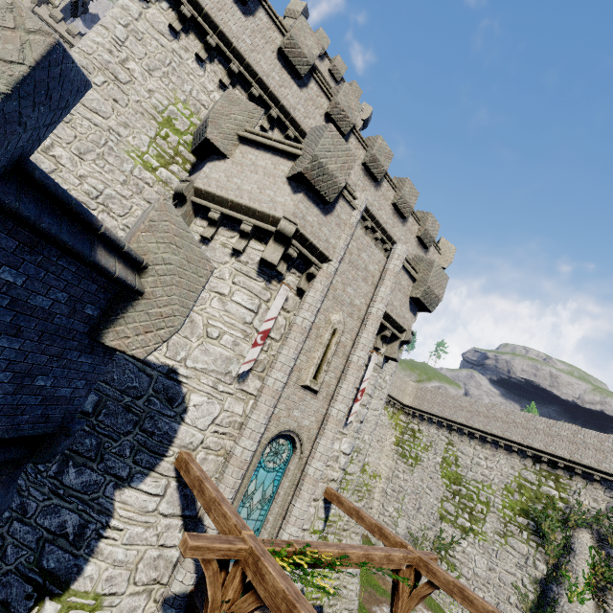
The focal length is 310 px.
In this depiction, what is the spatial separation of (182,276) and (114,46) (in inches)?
367

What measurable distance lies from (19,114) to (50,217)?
1094 millimetres

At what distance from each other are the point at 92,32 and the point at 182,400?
35.9 ft

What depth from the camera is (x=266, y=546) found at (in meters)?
5.04

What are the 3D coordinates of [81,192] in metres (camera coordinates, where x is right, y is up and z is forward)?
(-6.47, 3.30, 8.83)

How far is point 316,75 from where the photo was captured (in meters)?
13.6

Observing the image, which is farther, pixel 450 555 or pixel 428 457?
pixel 428 457

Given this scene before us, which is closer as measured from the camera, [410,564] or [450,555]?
[410,564]

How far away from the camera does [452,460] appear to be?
2845 cm

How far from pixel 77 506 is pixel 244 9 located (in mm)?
16371

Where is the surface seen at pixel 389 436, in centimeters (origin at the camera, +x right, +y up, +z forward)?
(890, -1395, 3294)

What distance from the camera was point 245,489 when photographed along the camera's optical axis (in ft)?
28.7

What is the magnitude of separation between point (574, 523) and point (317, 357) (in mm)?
25218

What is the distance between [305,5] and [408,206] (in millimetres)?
21353

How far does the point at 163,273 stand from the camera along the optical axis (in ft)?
15.1

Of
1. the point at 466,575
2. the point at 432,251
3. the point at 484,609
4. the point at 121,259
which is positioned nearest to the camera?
the point at 121,259

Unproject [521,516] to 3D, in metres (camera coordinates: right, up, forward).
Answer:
(16.48, -16.11, 23.48)

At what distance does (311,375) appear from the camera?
9938mm

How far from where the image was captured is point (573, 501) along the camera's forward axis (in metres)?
22.1

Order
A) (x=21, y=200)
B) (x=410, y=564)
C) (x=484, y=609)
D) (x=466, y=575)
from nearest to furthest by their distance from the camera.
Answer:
(x=21, y=200) < (x=484, y=609) < (x=410, y=564) < (x=466, y=575)

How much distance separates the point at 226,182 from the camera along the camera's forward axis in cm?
916

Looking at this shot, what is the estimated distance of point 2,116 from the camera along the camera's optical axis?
184 centimetres
